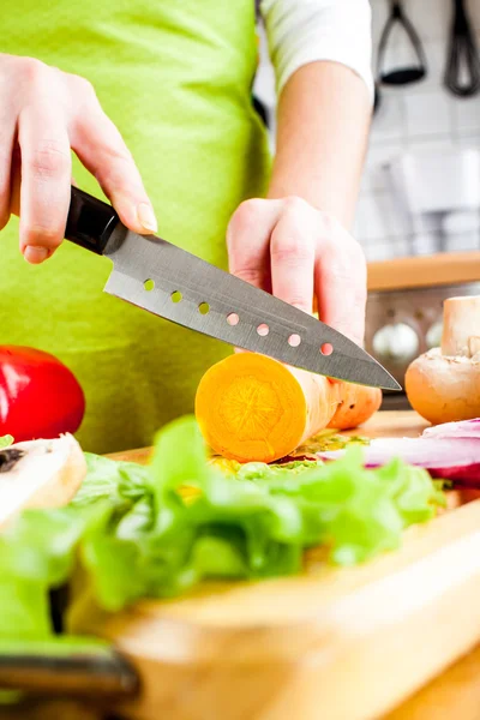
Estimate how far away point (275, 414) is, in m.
0.570
